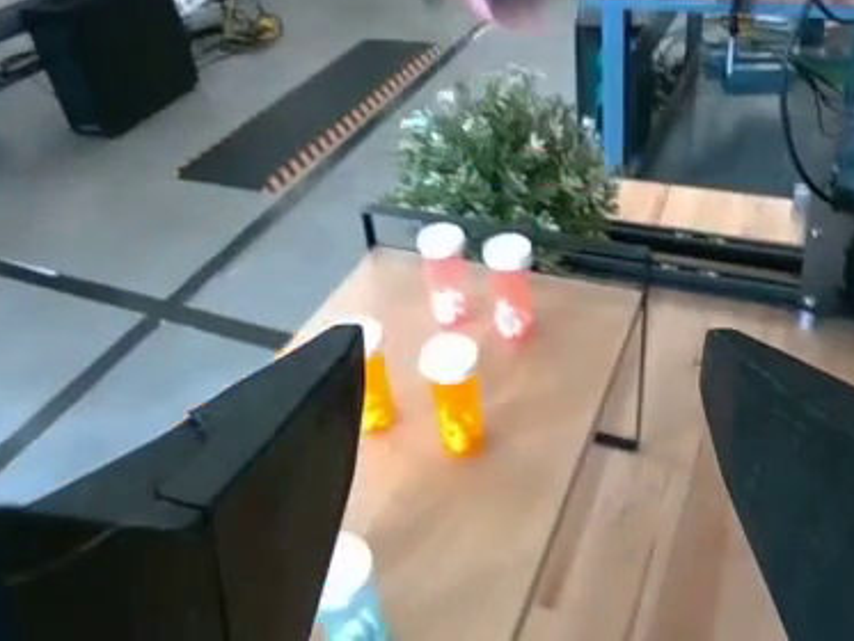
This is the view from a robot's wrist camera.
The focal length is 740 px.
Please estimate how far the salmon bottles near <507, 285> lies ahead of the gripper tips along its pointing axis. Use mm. The gripper's remaining advance to be level with the salmon bottles near <507, 285> is 301 millimetres.
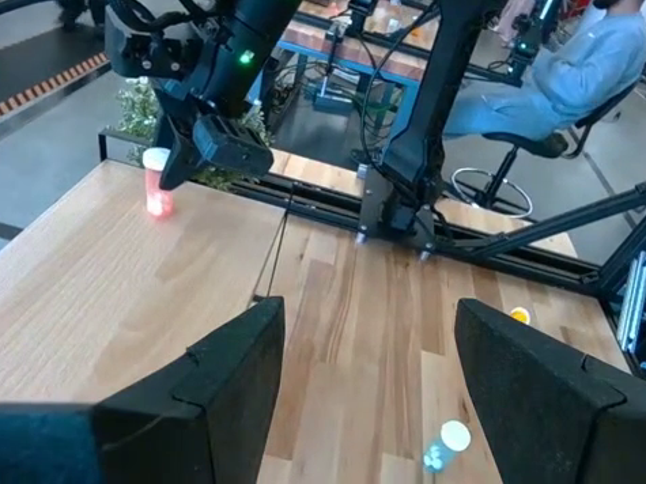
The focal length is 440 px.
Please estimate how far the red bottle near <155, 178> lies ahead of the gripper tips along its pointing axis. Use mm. The gripper's remaining advance to be level with the red bottle near <155, 178> is 289 millimetres.
